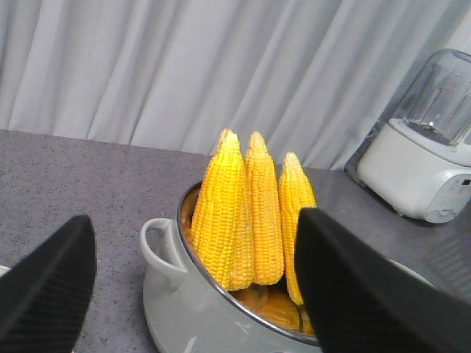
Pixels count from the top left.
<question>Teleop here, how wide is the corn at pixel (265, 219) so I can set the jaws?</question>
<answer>36 millimetres</answer>
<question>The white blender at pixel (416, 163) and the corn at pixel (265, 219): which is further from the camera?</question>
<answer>the white blender</answer>
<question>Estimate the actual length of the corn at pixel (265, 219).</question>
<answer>181 millimetres</answer>
